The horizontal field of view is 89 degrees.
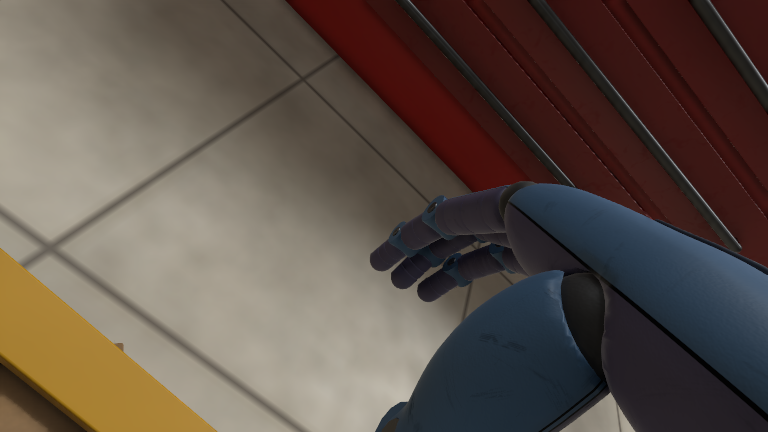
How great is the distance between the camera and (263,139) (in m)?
0.725

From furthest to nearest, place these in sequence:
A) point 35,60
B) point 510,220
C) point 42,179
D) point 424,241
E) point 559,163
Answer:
1. point 559,163
2. point 35,60
3. point 42,179
4. point 424,241
5. point 510,220

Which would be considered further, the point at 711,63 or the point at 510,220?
the point at 711,63

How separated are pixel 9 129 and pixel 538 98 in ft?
3.111

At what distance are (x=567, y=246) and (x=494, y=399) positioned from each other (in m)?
0.038

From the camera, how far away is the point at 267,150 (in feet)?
2.357

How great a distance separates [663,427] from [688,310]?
0.73 inches

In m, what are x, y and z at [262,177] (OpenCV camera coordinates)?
(-0.211, -0.067, 0.681)

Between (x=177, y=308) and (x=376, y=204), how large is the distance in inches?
17.71

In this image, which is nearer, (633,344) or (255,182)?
(633,344)

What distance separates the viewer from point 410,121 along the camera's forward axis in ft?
3.564

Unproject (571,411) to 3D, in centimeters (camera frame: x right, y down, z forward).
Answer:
(3.8, 3.9, 7.9)

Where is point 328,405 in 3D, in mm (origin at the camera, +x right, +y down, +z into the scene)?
(-79, 270, 559)

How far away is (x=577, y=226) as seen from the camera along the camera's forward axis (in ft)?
0.306

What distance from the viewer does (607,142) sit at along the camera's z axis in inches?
36.74

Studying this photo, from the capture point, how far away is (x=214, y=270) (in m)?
0.548

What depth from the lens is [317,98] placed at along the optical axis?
2.925ft

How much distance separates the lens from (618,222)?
0.088m

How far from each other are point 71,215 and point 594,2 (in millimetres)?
957

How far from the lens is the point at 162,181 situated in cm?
56.1

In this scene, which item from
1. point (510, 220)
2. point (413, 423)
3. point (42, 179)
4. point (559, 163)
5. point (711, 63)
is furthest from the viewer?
point (559, 163)

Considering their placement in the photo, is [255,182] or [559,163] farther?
[559,163]

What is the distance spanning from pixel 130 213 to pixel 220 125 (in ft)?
0.754
